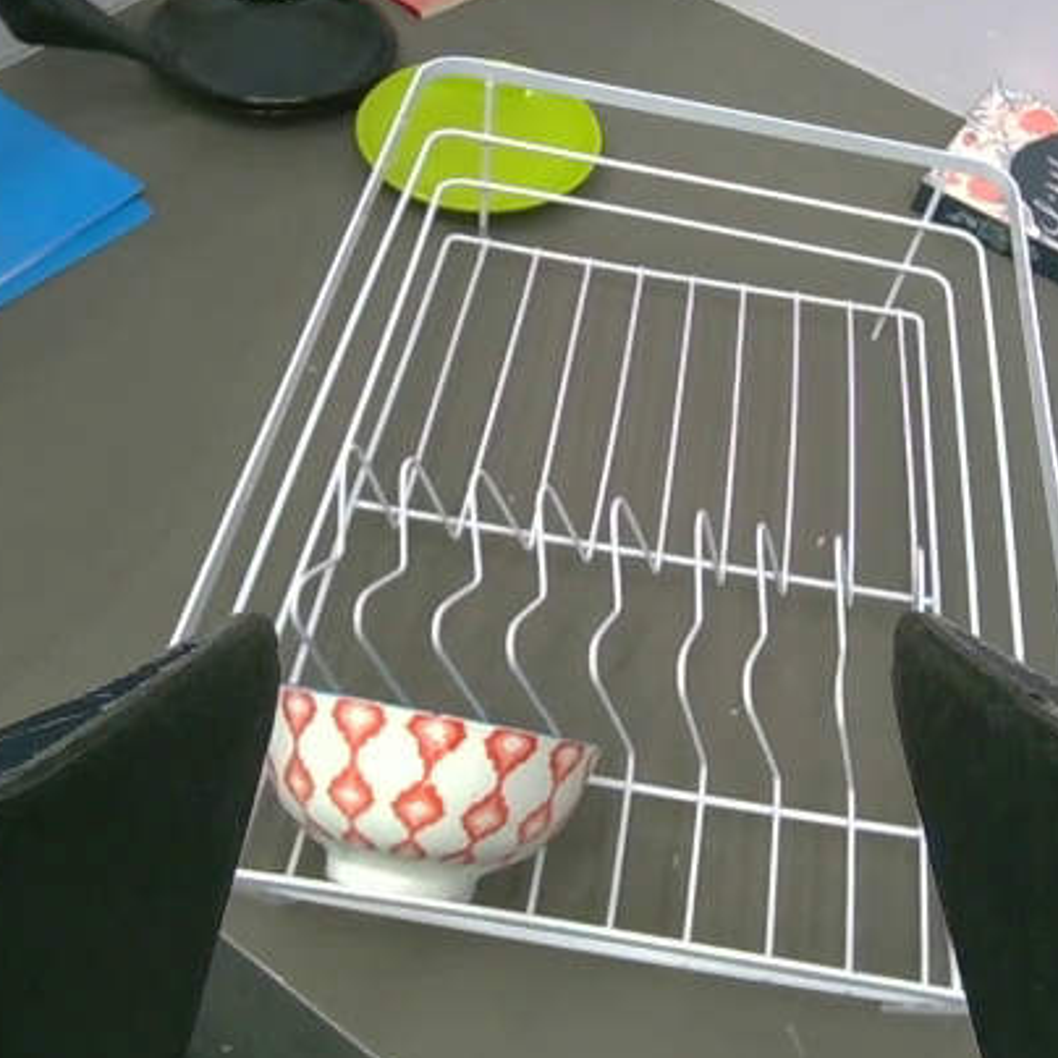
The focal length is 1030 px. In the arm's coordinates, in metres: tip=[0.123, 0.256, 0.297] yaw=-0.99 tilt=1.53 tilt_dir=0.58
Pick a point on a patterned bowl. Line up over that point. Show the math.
Patterned bowl: at (420, 802)
Where the gripper would land: (505, 1022)
Gap right in the picture ≈ -0.032 m
Gap up in the picture ≈ 0.037 m
Picture right, in the arm's axes = (cos(yaw), sin(yaw)) = (cos(-0.99), sin(-0.99)) = (0.549, -0.836)
Picture up, in the arm's axes = (-sin(yaw), cos(yaw)) = (0.836, 0.549)
Move = gap right · picture right + gap up · picture up = -0.032 · (0.549, -0.836) + 0.037 · (0.836, 0.549) = (0.013, 0.047) m
New position = tip + move = (0.123, 0.256) + (0.013, 0.047) = (0.136, 0.303) m
Distance to move = √(0.013² + 0.047²) = 0.049 m
Lined up before moving (within 0.02 m)? 0.049 ≥ 0.02, so no
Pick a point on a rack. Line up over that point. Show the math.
Rack: at (619, 472)
Where the gripper would land: (505, 1022)
Gap right in the picture ≈ 0.041 m
Gap up in the picture ≈ 0.250 m
Picture right, in the arm's axes = (cos(yaw), sin(yaw)) = (cos(-0.99), sin(-0.99)) = (0.549, -0.836)
Picture up, in the arm's axes = (-sin(yaw), cos(yaw)) = (0.836, 0.549)
Move = gap right · picture right + gap up · picture up = 0.041 · (0.549, -0.836) + 0.250 · (0.836, 0.549) = (0.232, 0.103) m
New position = tip + move = (0.123, 0.256) + (0.232, 0.103) = (0.355, 0.359) m
Distance to move = √(0.232² + 0.103²) = 0.254 m
Lined up before moving (within 0.02 m)? 0.254 ≥ 0.02, so no
